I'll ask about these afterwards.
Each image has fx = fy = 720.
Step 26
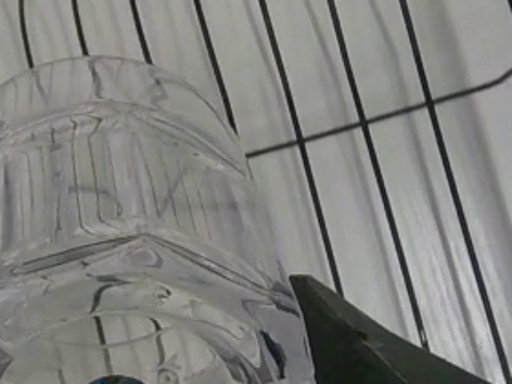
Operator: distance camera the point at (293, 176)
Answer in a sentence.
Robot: It's 12.7 inches away.
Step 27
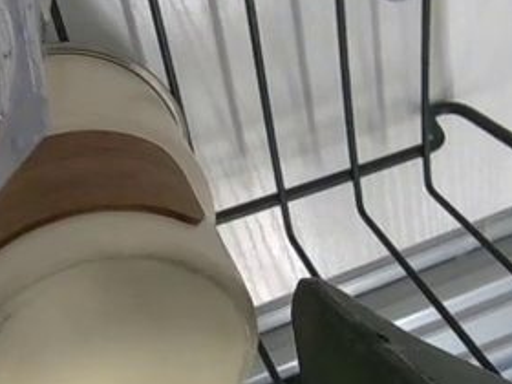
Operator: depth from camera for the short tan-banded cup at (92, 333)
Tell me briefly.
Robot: Somewhere near 5.2 inches.
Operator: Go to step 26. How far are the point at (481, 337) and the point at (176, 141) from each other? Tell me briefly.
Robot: About 8.4 inches, straight-line.
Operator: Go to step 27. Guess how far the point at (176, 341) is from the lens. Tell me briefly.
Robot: 5.4 inches or so.
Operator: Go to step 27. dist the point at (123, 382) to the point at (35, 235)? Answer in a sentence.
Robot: I'd say 1.4 inches.
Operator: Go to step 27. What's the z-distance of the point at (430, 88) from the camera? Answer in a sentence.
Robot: The depth is 10.6 inches.
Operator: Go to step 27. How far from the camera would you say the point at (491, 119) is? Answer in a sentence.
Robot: It's about 10.5 inches away.
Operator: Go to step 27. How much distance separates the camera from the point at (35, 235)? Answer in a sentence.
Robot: The camera is 5.1 inches from the point at (35, 235).
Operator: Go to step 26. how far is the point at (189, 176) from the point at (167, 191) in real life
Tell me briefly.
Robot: 0.3 inches or so.
